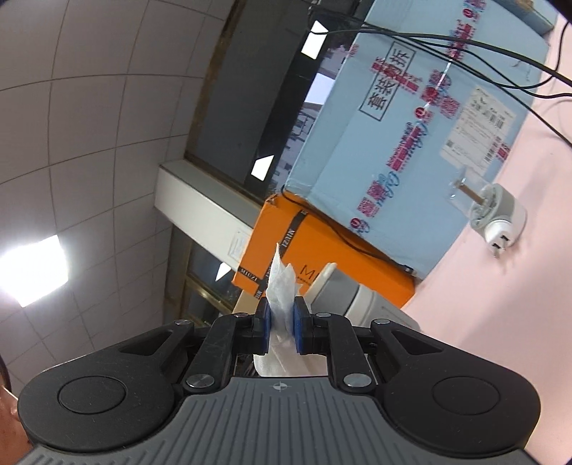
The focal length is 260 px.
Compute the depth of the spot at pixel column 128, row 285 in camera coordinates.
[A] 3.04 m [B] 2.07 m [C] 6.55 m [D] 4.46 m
A
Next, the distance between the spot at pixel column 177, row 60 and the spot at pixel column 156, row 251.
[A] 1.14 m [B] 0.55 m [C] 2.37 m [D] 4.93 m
C
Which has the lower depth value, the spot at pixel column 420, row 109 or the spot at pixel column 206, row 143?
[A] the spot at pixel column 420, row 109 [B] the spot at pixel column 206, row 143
A
